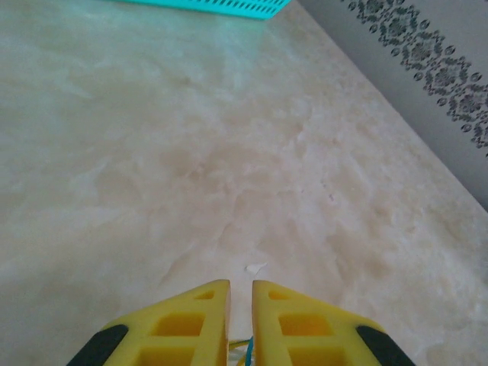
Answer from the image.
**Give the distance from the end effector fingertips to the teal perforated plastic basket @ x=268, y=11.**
14.8 inches

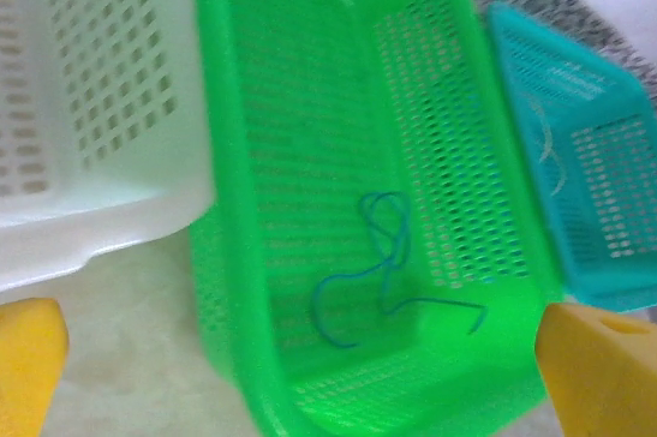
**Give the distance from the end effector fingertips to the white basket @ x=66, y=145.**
8.0 inches

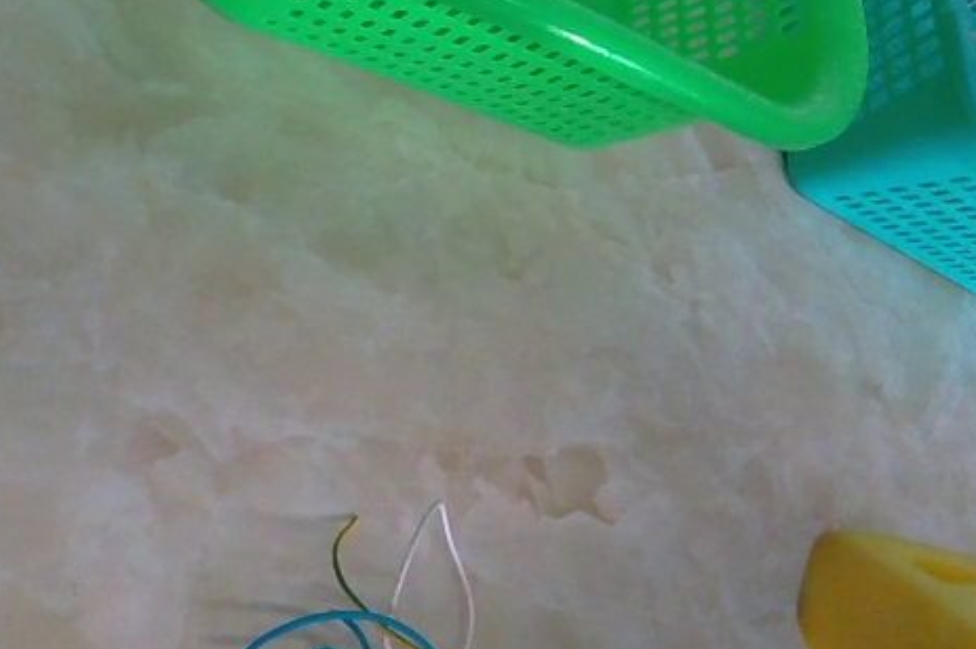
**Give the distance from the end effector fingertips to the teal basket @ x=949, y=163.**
14.2 inches

